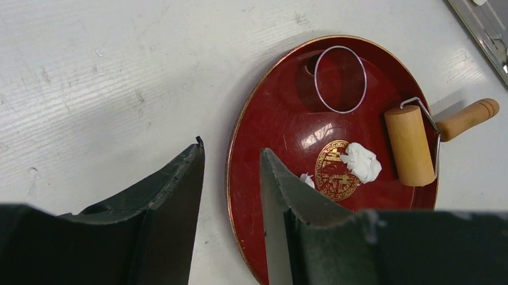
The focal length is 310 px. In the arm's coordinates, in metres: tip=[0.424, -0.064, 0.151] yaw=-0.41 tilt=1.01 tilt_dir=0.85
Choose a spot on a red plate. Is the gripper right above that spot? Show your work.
Red plate: at (287, 122)
Where the gripper would land: (167, 142)
Error right in the image ≈ 0.126 m
Error up in the image ≈ 0.020 m
Image right, in the arm's axes = (cos(yaw), sin(yaw)) = (cos(-0.41), sin(-0.41)) = (0.917, -0.399)
Image up, in the arm's axes = (-sin(yaw), cos(yaw)) = (0.399, 0.917)
Move = error right · image right + error up · image up = 0.126 · (0.917, -0.399) + 0.020 · (0.399, 0.917) = (0.124, -0.032) m
Goal = tip + move = (0.424, -0.064) + (0.124, -0.032) = (0.548, -0.096) m
Distance to move = √(0.124² + (-0.032)²) = 0.128 m
Lined up (within 0.02 m)? 0.128 ≥ 0.02, so no
